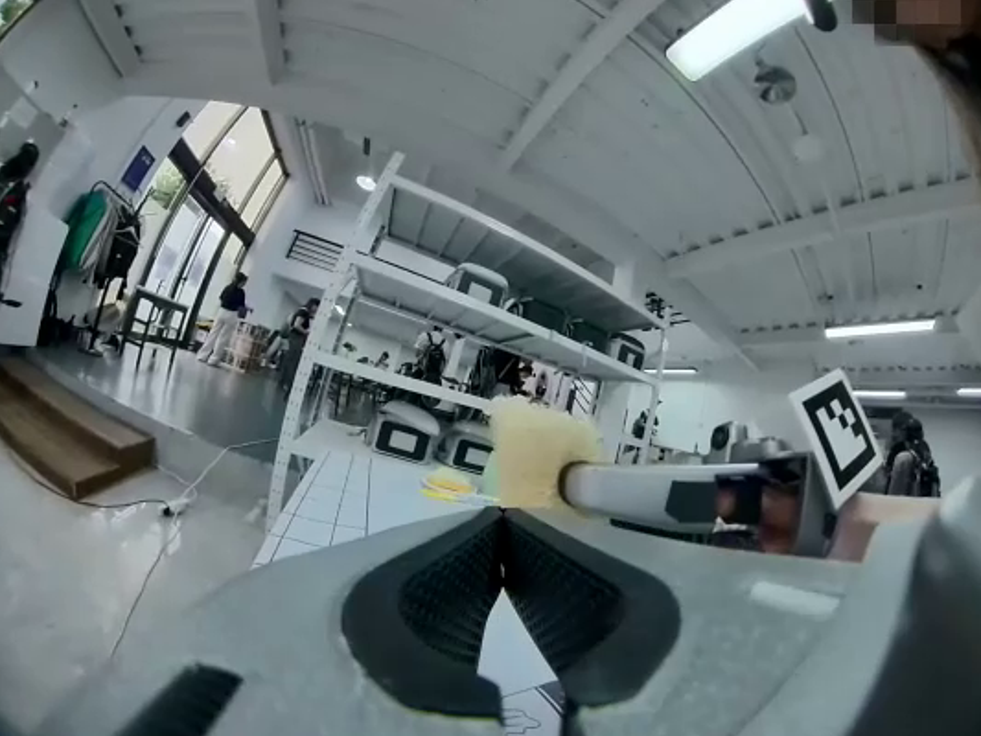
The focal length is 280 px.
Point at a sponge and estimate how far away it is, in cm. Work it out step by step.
Pixel: (534, 442)
Edges: (494, 452), (597, 456)
Span in pixels = √((597 − 494)² + (456 − 452)²) = 103 px
Real span ≈ 5.9 cm
Depth = focal length × real span / span in pixels = 280 × 5.9 / 103 = 16.0 cm
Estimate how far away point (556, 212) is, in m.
2.14
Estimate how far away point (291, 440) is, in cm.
88.4
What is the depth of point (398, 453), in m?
1.20
